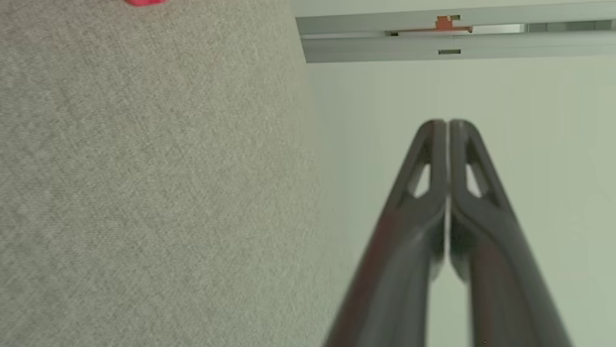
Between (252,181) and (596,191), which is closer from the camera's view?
(252,181)

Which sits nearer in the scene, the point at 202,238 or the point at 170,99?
the point at 170,99

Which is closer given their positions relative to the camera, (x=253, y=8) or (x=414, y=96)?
(x=253, y=8)

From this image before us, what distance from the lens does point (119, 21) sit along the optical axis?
0.219 m

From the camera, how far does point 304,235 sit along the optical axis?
0.422 metres

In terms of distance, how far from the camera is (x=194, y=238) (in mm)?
275

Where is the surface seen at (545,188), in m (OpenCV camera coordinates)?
(0.431, 0.034, 0.828)

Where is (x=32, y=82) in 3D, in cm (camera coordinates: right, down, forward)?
(-9.1, -3.2, 18.6)

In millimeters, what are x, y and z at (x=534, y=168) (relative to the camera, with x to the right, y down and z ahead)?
(399, -4, 806)

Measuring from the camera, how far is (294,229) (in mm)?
405

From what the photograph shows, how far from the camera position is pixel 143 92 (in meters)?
0.235

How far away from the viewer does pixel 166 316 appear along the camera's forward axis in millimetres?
258

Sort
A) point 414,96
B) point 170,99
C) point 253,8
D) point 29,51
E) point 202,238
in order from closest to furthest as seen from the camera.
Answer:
point 29,51 < point 170,99 < point 202,238 < point 253,8 < point 414,96

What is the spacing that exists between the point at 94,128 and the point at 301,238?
0.231m

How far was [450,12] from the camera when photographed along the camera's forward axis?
0.677m

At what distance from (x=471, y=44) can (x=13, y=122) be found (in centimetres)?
64.3

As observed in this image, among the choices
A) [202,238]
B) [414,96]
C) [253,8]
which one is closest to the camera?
[202,238]

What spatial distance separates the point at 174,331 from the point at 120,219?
0.068 metres

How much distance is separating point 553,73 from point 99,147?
2.217 ft

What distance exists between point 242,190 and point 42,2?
0.528 ft

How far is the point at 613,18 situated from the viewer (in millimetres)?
614

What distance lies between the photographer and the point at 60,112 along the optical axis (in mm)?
197

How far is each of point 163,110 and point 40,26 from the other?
0.070 meters
